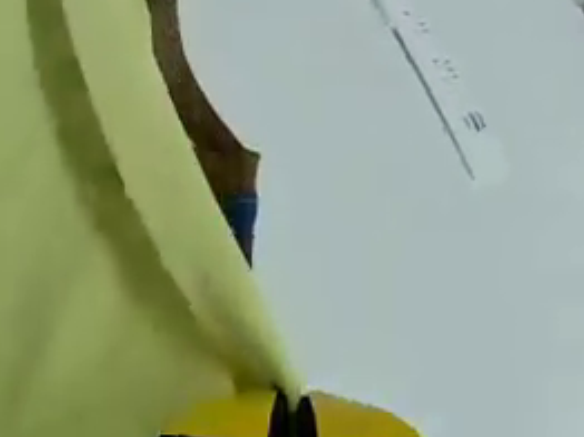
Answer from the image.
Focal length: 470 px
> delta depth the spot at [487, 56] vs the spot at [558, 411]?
About 10.5 cm.
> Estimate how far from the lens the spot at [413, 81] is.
That's 27.9 cm.
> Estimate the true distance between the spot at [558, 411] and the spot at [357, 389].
My estimate is 16.0 cm.
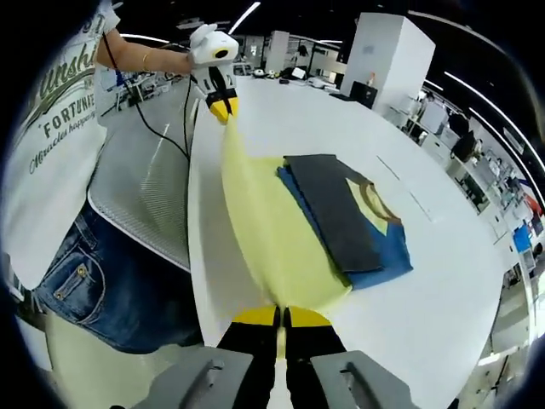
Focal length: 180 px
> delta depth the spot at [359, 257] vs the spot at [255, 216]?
About 10.1 cm.
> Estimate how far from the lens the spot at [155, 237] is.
That's 19.1 cm.
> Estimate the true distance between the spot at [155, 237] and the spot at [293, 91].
My estimate is 116.9 cm.
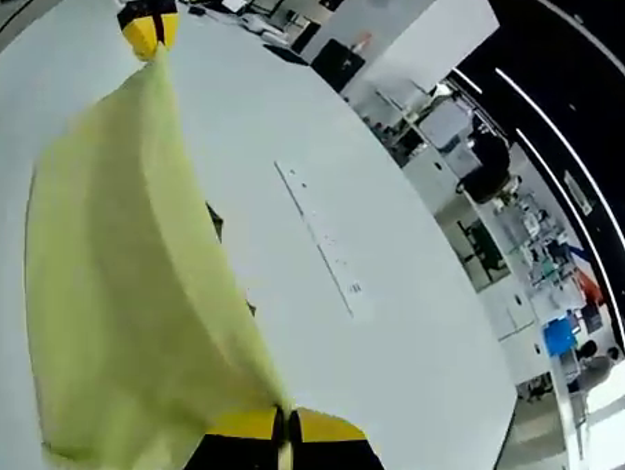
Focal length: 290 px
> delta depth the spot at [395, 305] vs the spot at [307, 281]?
About 9.5 cm.
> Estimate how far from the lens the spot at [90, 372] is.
That's 13.9 cm.
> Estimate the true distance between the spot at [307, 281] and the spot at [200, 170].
My estimate is 21.0 cm.
